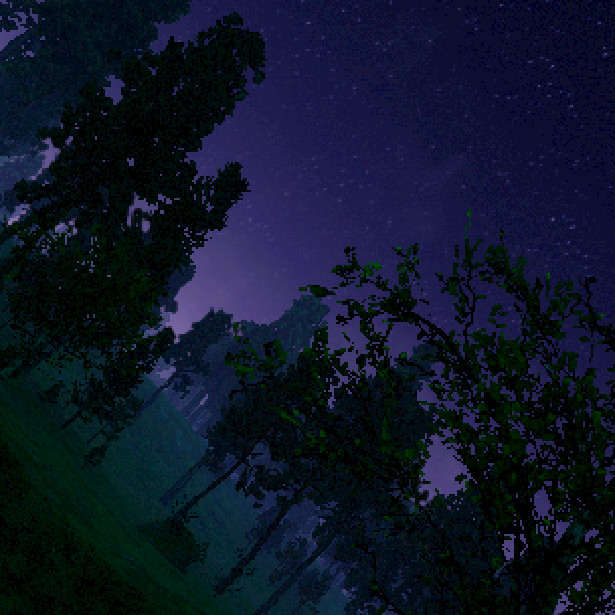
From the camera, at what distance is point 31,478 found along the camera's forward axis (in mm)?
36292

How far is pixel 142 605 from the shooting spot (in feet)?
109

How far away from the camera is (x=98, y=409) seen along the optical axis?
230 feet

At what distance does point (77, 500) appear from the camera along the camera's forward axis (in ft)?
146

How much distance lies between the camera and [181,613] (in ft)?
125

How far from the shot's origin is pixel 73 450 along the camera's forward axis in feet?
221

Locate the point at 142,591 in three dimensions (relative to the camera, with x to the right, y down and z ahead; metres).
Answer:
(-9.67, 16.52, 36.33)

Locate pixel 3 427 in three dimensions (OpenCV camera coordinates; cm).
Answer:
(-1887, 746, 3796)

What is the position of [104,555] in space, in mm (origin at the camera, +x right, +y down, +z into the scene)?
(-12425, 15057, 37760)

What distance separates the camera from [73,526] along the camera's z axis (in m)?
37.6

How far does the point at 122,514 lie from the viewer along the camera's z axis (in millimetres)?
65715

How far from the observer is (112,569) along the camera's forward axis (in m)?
35.7
